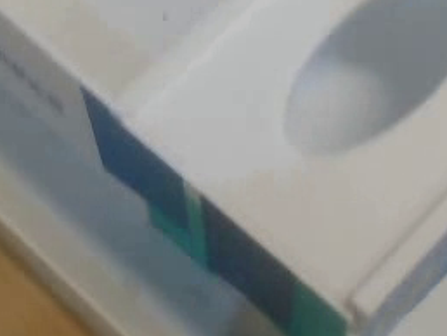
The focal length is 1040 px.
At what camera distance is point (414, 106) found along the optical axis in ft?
1.191

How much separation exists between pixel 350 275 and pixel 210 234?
0.058 metres

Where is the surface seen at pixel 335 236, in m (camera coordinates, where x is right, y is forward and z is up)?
(0.035, 0.330, -0.022)

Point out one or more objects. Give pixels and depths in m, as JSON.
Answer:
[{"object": "white box", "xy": [389, 73], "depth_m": 0.424}]

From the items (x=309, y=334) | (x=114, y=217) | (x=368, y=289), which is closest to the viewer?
(x=368, y=289)

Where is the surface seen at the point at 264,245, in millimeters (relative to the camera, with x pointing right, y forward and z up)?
(13, 329, -24)

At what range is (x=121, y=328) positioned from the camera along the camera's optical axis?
38.3 centimetres

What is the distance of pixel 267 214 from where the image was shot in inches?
13.11

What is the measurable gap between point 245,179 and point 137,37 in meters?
0.126

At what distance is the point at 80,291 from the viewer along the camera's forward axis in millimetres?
387

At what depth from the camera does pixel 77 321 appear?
1.276 feet

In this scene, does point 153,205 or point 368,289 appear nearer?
point 368,289

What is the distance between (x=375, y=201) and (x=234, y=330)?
0.281ft

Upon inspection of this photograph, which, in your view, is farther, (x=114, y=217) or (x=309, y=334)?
(x=114, y=217)

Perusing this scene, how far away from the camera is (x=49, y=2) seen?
0.447 meters

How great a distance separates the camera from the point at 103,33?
44.2cm

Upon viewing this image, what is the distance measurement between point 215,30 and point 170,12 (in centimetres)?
9.2

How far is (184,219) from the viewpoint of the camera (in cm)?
37.1
